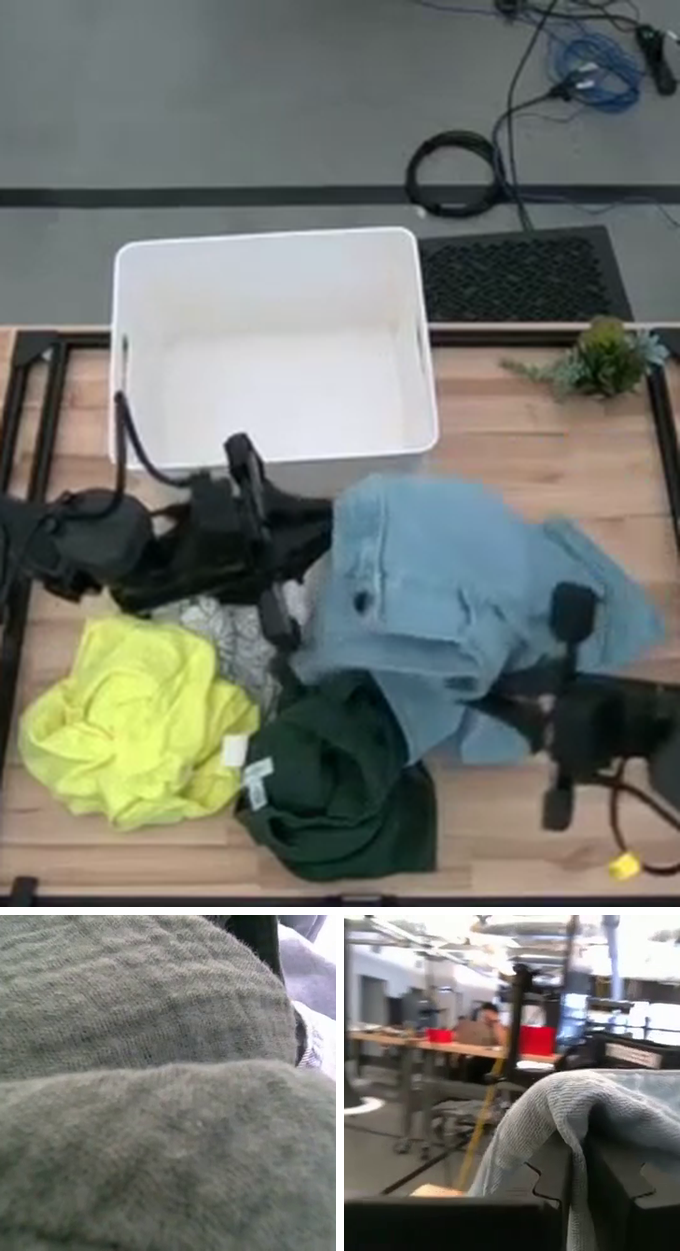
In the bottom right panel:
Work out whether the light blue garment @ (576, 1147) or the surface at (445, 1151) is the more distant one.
The surface at (445, 1151).

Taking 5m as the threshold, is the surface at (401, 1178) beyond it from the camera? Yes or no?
No.

